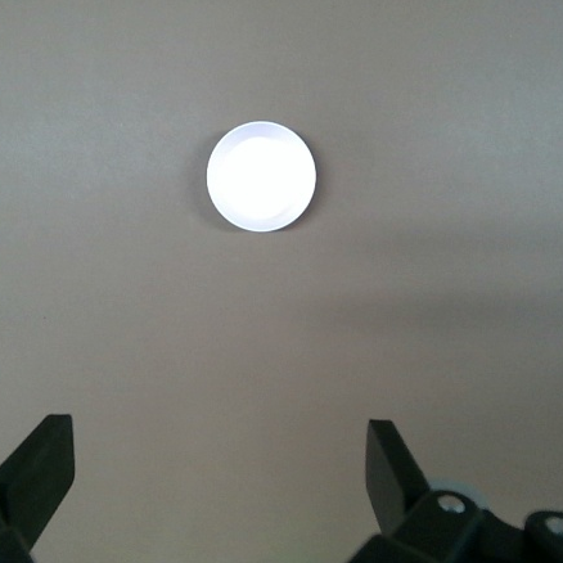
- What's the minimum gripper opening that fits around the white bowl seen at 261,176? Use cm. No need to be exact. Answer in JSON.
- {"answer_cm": 12}
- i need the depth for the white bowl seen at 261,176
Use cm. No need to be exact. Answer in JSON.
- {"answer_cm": 59}
